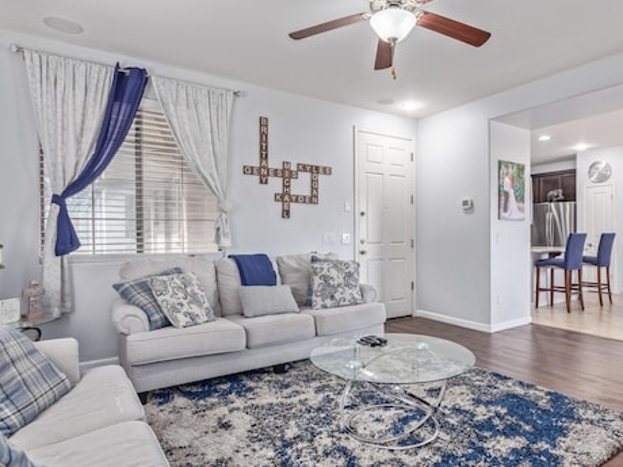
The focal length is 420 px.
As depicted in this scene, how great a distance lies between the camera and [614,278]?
6.93 metres

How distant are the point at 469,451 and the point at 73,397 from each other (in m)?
1.88

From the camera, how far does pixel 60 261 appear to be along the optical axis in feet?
11.4

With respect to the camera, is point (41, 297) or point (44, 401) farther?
point (41, 297)

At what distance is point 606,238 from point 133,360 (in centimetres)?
643

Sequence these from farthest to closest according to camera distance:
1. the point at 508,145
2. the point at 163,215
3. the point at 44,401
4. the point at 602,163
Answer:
the point at 602,163 → the point at 508,145 → the point at 163,215 → the point at 44,401

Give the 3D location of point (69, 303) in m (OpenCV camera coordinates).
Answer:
(-1.92, 0.56, 3.54)

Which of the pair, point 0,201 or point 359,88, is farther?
point 359,88

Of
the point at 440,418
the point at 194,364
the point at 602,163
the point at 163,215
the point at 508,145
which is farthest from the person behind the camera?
the point at 602,163

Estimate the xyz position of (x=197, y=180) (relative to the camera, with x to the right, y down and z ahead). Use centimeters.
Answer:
(-108, -51, 411)

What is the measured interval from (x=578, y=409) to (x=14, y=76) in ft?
15.3

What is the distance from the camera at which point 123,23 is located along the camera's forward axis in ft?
10.3

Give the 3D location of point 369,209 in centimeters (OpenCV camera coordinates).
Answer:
(73, -30, 512)

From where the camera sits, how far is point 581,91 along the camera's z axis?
357 centimetres

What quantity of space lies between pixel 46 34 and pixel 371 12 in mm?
2637

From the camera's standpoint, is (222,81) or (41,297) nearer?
(41,297)

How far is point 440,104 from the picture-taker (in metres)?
4.83

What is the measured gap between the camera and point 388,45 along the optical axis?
2.60 meters

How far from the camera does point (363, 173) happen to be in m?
5.06

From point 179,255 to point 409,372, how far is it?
2556 mm

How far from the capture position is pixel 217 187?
4.09 metres

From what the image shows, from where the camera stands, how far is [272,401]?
2.84 m

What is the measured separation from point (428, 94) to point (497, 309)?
254cm
